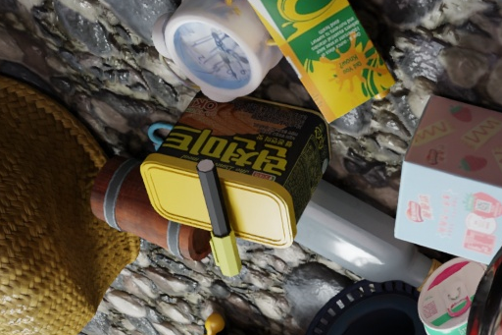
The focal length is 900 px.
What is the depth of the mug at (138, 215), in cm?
89.2
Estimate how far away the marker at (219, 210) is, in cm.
72.7
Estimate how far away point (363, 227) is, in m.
0.81
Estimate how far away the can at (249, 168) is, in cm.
76.2
